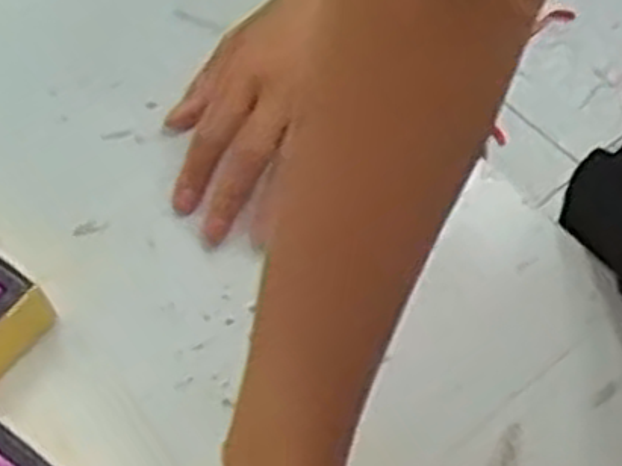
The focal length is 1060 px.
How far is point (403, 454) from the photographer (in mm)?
479

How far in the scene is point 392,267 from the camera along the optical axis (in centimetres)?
37.3

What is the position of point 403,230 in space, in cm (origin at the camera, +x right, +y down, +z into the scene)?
(3.3, -0.1, 37.0)

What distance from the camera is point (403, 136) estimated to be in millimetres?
357

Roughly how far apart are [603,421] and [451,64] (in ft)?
0.698

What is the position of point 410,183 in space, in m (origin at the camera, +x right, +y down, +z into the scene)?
(0.035, -0.017, 0.365)

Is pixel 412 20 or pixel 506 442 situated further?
pixel 506 442

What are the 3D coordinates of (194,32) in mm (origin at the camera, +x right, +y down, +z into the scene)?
(-66, -115, 633)

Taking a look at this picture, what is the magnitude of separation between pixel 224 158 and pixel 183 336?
9.5cm

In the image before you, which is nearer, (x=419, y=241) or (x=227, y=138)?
(x=419, y=241)

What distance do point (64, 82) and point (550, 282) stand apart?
0.295m

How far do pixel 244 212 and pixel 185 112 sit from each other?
0.068 metres

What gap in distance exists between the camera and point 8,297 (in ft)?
1.664

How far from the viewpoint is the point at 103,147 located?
0.593 metres

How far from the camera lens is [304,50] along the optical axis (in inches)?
21.92

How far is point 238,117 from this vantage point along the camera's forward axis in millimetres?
557

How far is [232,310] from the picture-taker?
52.6cm

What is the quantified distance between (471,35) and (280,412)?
14.7cm

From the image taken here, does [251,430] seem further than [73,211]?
No

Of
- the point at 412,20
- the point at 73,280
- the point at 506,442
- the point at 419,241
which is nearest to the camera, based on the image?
the point at 412,20

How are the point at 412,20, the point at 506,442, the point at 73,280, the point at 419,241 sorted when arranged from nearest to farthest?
the point at 412,20, the point at 419,241, the point at 506,442, the point at 73,280

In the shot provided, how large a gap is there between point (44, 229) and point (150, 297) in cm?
7.3

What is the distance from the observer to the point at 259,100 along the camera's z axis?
0.555 metres
